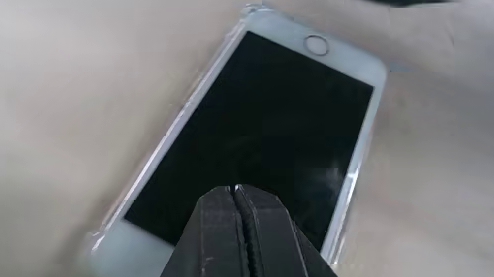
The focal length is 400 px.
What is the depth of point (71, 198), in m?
0.106
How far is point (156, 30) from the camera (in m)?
0.142
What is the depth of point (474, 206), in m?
0.129
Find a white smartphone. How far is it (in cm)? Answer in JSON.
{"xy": [321, 84], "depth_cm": 13.5}
